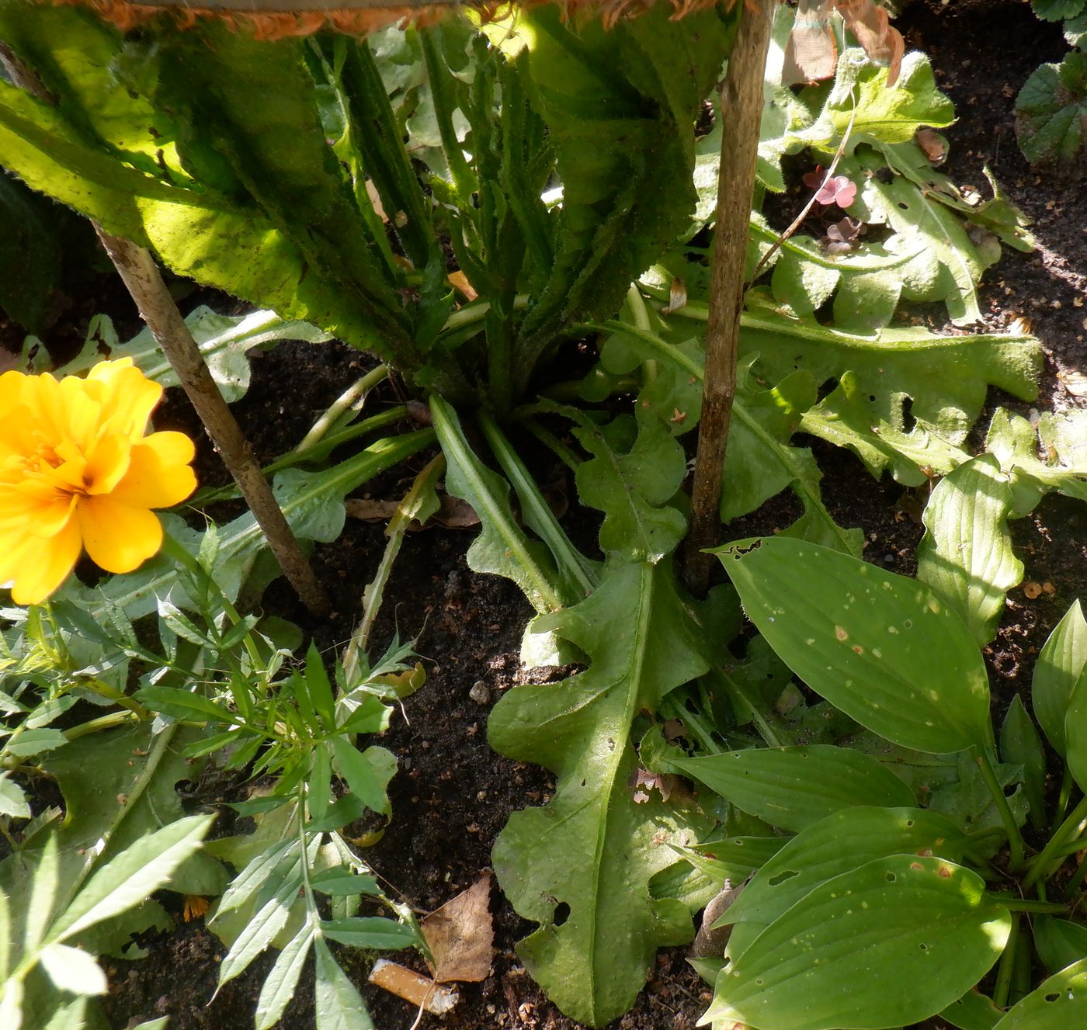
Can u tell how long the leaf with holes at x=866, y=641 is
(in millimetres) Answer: 116 mm
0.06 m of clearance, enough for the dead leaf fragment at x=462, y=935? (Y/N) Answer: Y
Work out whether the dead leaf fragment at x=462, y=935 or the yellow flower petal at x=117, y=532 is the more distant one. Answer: The dead leaf fragment
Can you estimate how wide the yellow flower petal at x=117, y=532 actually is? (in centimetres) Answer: 1.9 cm
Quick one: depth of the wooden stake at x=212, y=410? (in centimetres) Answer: 45.7 cm
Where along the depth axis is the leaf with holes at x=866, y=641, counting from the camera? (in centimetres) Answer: 46.1 cm
